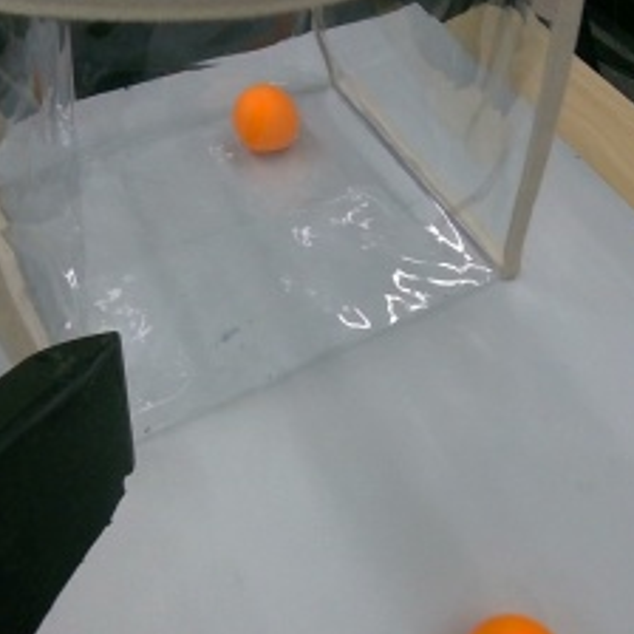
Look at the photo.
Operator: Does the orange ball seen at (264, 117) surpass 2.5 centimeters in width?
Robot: Yes.
